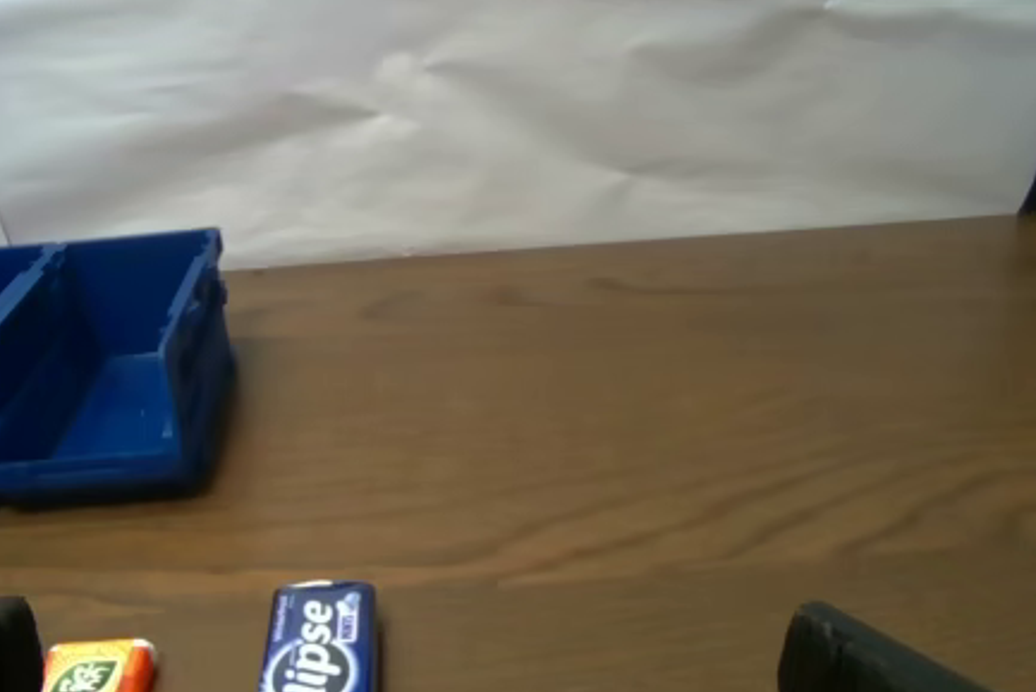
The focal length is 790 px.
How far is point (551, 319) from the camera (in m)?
0.522
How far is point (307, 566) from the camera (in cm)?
34.0
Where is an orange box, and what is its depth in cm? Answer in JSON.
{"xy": [99, 674], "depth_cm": 27.6}
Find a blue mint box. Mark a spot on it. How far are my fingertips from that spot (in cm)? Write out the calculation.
Where the fingertips would meet: at (419, 603), depth ≈ 9.9 cm
Blue mint box: at (317, 688), depth ≈ 25.8 cm
Ahead = object depth - fingertip depth = 25.8 - 9.9 = 15.9 cm
Right of the fingertips ≈ -3.3 cm
Down from the fingertips ≈ 7.7 cm
Distance = √(ahead² + right² + down²) = √(15.9² + (-3.3)² + 7.7²) = 18.0 cm
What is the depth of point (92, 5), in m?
0.503
